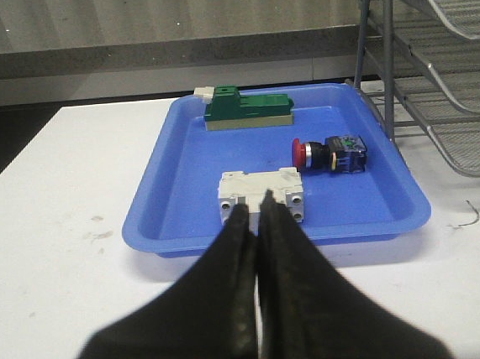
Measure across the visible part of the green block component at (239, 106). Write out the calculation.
Actual size ≈ 11.5 cm
Edges: (206, 108), (293, 103)
Size in pixels = sqrt((293 - 206)^2 + (108 - 103)^2) = 87 px
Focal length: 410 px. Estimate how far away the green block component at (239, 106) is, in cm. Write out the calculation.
Depth = focal length * actual size / size in pixels = 410 * 11.5 / 87 = 54.2 cm
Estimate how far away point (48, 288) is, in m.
0.334
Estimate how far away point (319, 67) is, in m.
0.670
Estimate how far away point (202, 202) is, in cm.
41.7
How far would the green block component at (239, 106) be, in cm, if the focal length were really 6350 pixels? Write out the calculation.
Depth = focal length * actual size / size in pixels = 6350 * 11.5 / 87 = 839.4 cm
